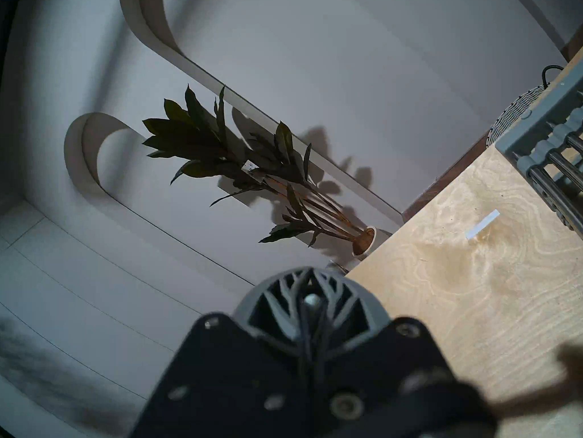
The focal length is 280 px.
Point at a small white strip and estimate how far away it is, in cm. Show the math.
Location: (489, 219)
Edge pixels: (466, 238), (498, 211)
Apparent size = sqrt((498 - 466)^2 + (238 - 211)^2) = 42 px
Real size: about 4.5 cm
Depth = focal length * real size / apparent size = 280 * 4.5 / 42 = 30.0 cm
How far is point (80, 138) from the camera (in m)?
1.804
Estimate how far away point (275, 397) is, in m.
0.056
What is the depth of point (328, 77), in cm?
153.0
